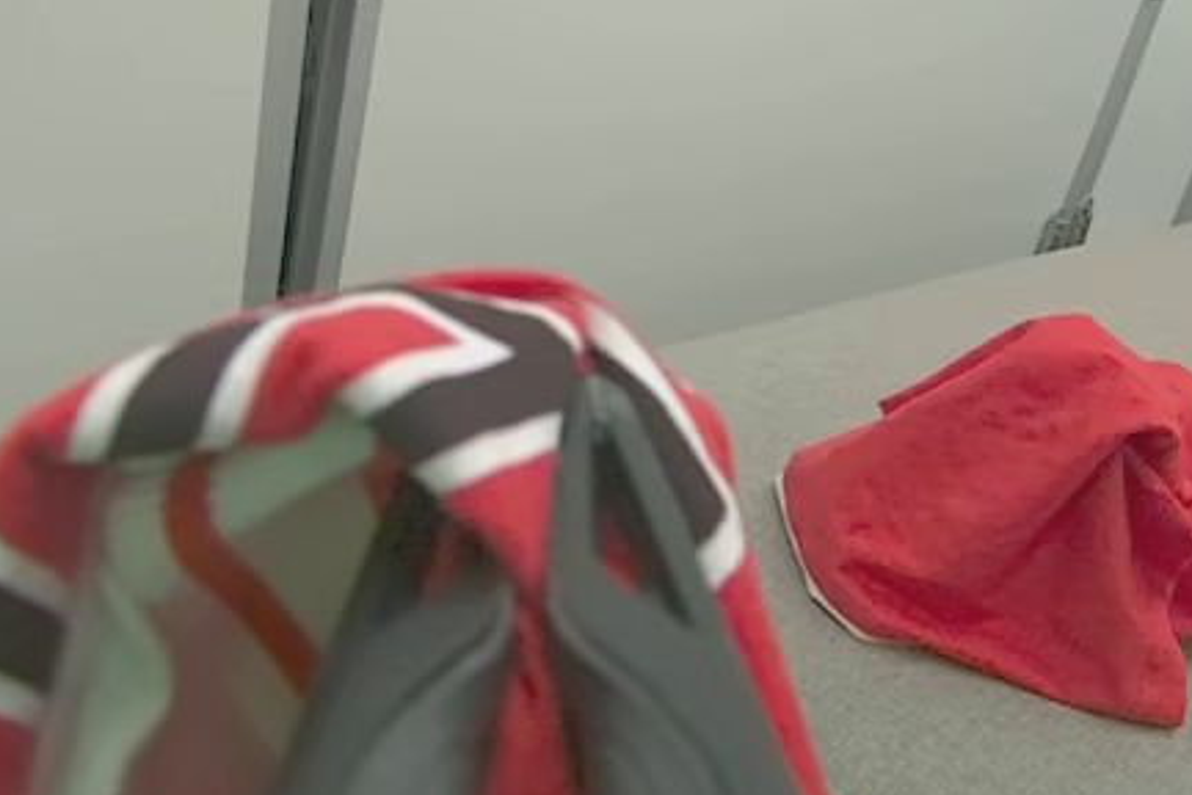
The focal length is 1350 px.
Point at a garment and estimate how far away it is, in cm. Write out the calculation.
Location: (1047, 528)
Endpoints: (982, 344), (1155, 723)
Size in the image = √((1155 − 982)² + (723 − 344)²) = 417 px
Physical size ≈ 14.0 cm
Distance = focal length × physical size / size in the image = 1350 × 14.0 / 417 = 45.3 cm
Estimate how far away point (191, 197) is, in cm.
74.1
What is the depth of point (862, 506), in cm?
49.1
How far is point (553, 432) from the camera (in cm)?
7.7
